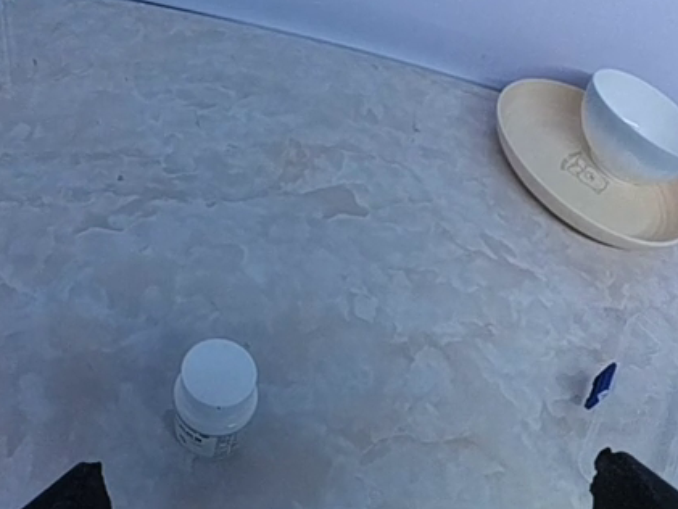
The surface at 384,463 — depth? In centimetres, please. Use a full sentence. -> The depth of the surface at 384,463 is 26.0 centimetres.
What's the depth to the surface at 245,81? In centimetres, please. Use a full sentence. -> In this image, the depth of the surface at 245,81 is roughly 41.5 centimetres.
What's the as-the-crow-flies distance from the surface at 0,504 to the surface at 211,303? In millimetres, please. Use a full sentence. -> The distance from the surface at 0,504 to the surface at 211,303 is 147 millimetres.
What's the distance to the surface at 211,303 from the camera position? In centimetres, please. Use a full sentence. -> The surface at 211,303 sits 29.1 centimetres from the camera.
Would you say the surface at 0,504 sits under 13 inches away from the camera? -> Yep
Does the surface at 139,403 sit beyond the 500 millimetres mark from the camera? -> Nope
